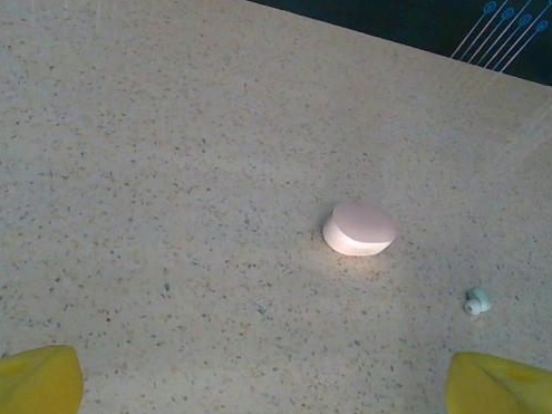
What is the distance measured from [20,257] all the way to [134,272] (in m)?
0.07

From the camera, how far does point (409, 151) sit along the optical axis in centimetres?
48.2

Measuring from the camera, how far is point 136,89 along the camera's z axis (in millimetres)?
373

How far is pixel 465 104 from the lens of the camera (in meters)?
0.61

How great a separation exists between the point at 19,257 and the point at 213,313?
121 mm

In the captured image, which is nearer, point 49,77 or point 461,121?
point 49,77

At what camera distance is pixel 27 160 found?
11.35 inches

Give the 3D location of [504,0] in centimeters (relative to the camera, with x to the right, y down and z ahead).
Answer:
(32.7, -29.6, 63.7)

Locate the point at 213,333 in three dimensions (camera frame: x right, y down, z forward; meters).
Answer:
(-0.039, 0.078, 0.266)

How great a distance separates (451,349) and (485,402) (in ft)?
0.93

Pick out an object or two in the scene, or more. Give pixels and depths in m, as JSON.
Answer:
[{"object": "pink case", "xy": [359, 228], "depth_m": 0.339}, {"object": "table", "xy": [124, 171], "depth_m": 0.315}]

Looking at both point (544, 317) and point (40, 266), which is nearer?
point (40, 266)

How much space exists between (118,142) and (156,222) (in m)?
0.08

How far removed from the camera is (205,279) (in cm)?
28.7

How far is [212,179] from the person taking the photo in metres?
0.34

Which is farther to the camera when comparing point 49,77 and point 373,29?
point 373,29

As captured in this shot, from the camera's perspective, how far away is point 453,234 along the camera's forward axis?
42.1 centimetres

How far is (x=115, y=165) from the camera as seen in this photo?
0.32 meters
